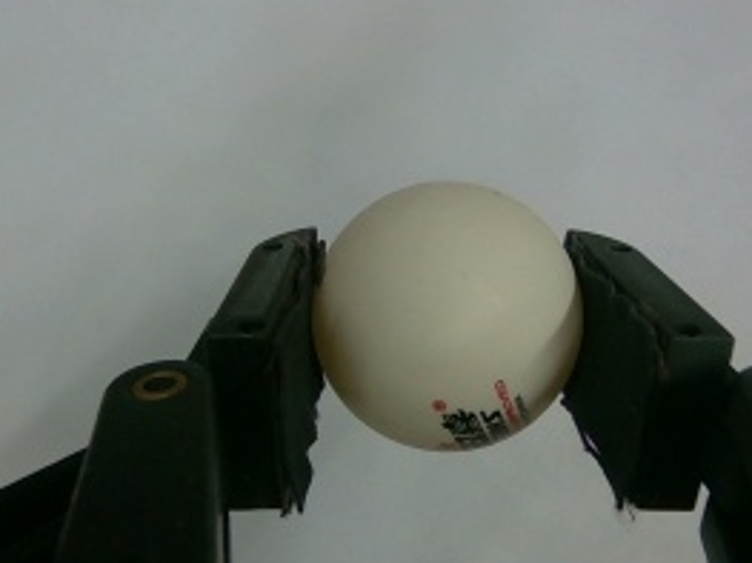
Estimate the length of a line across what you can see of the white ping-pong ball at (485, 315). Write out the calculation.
Physical size ≈ 3.8 cm
Edge pixels: (315, 315), (581, 315)
Size in pixels = 581 − 315 = 266 px
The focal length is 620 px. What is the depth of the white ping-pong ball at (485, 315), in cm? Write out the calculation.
Depth = focal length × physical size / size in pixels = 620 × 3.8 / 266 = 8.9 cm
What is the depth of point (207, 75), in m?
0.239
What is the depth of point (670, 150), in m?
0.242
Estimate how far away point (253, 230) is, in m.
0.223
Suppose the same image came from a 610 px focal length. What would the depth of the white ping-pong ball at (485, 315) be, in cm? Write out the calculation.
Depth = focal length × physical size / size in pixels = 610 × 3.8 / 266 = 8.7 cm
